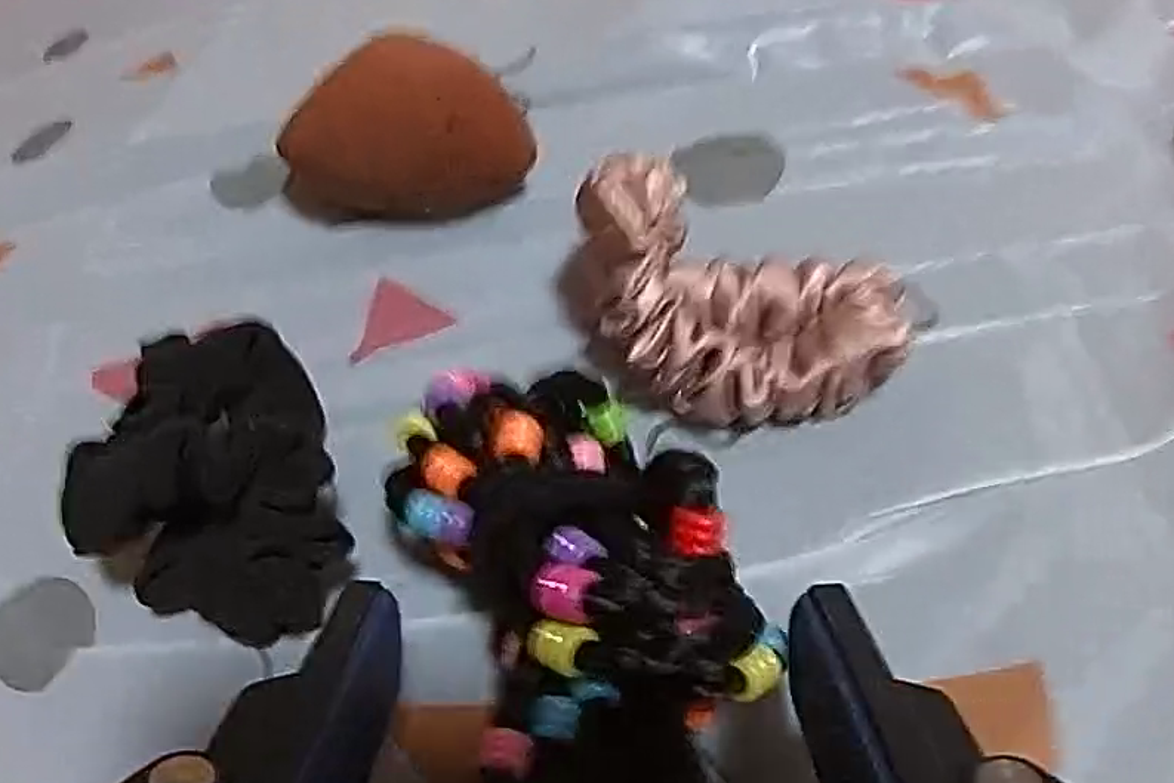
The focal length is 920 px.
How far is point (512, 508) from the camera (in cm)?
12.5
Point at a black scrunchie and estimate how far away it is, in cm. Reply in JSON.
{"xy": [213, 475], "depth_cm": 14.0}
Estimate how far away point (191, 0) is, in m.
0.447
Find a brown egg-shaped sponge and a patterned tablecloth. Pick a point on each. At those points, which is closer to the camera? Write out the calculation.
Brown egg-shaped sponge: at (406, 151), depth ≈ 21.1 cm
Patterned tablecloth: at (1115, 247), depth ≈ 18.4 cm
Comparison: 18.4 < 21.1
Closer to the camera: patterned tablecloth
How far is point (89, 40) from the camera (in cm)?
44.8
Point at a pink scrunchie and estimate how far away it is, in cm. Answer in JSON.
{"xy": [730, 320], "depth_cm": 17.0}
